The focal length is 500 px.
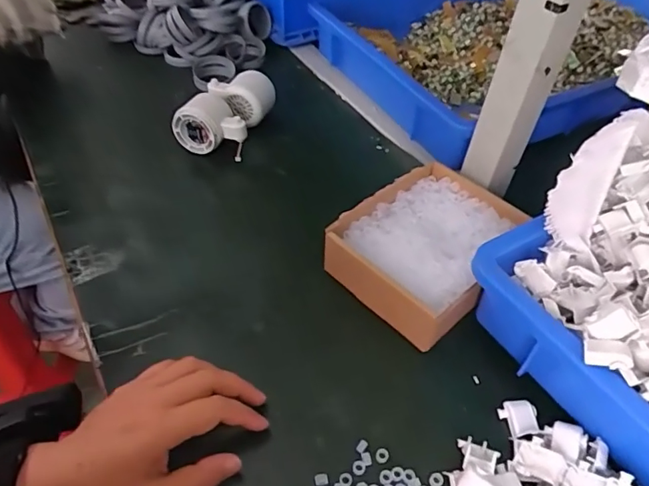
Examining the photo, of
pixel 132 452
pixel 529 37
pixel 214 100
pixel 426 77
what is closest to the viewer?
pixel 132 452

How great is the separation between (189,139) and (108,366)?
28.8 cm

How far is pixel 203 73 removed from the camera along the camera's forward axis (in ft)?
2.37

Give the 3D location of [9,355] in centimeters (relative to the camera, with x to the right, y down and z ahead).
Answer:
(-56.3, 20.1, 90.3)

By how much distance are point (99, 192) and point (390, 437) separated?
1.326ft

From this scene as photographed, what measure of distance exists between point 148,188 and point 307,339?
10.59 inches

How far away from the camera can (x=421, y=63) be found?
74.3cm

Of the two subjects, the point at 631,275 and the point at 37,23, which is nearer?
the point at 631,275

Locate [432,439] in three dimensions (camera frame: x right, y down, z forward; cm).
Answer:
(8.2, 14.9, 38.3)

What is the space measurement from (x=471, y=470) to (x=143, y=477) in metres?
0.22

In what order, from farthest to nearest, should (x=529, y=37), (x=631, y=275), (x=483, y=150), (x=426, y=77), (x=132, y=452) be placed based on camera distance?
(x=426, y=77) → (x=483, y=150) → (x=529, y=37) → (x=631, y=275) → (x=132, y=452)

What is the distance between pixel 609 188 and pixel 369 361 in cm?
24.0

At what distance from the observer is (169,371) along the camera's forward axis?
1.211 feet

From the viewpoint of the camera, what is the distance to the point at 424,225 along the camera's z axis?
0.50m

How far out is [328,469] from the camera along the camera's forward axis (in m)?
0.36

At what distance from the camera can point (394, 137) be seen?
648 millimetres

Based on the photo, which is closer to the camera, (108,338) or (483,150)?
(108,338)

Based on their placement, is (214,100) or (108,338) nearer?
(108,338)

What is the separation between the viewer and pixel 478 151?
1.697 ft

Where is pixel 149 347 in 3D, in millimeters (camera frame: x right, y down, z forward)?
(-146, 87, 423)

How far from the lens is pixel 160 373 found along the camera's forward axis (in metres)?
0.37

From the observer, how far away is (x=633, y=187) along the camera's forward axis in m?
0.39

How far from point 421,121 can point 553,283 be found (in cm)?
27.5
